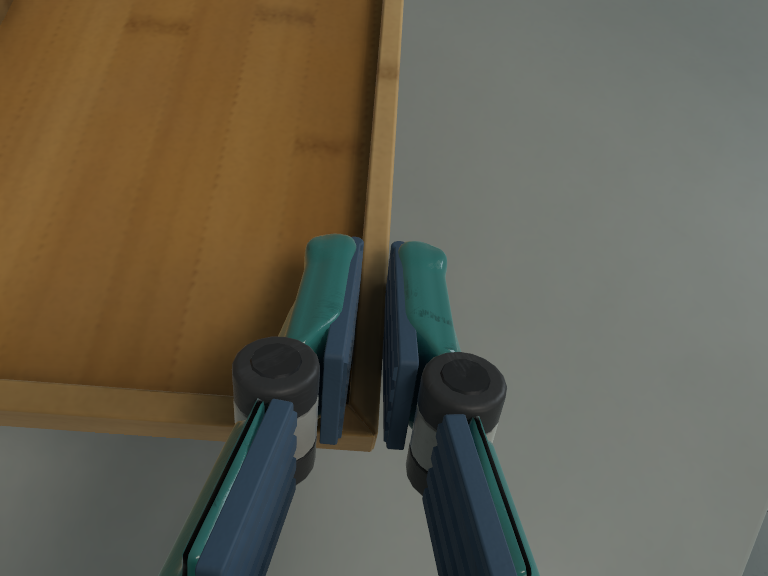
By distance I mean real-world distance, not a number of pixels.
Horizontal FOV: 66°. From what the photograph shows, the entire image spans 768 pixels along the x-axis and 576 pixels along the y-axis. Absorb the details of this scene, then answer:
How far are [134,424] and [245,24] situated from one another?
0.467 feet

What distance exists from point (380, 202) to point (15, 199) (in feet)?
0.338

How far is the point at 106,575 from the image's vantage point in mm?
199

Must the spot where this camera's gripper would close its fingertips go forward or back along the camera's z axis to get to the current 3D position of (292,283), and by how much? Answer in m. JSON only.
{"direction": "forward", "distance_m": 0.024}

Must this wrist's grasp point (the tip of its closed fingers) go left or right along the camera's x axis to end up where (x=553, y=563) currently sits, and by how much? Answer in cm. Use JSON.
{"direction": "right", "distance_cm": 6.4}

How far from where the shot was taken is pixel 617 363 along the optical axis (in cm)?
25.1

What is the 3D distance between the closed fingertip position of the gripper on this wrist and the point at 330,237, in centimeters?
2.0

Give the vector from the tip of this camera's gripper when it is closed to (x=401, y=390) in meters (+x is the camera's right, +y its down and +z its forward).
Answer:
(0.006, 0.013, -0.027)

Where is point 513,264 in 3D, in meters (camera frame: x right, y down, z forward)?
(0.059, -0.011, 0.269)

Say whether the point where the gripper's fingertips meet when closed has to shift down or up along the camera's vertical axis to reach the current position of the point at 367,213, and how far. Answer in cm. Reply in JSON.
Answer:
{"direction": "up", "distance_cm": 2.6}

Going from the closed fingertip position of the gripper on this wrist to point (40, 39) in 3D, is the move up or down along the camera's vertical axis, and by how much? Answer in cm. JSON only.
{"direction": "up", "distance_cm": 8.8}

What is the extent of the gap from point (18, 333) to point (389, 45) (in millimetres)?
134

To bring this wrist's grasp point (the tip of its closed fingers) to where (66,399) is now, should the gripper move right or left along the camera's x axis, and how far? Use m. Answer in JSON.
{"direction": "left", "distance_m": 0.066}

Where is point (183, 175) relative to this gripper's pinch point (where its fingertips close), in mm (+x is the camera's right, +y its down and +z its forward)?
(-56, -39, 37)

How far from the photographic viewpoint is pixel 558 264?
0.271 metres

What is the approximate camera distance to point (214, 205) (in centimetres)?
17.0

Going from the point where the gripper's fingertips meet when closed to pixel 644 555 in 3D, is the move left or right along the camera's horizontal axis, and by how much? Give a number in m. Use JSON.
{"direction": "right", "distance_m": 0.098}

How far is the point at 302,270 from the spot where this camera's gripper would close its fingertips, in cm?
3.4

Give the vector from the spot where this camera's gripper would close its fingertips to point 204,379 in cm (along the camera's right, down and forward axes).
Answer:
(-4.2, 1.7, 1.0)

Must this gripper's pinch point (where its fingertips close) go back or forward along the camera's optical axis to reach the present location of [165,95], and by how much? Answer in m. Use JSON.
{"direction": "forward", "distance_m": 0.051}
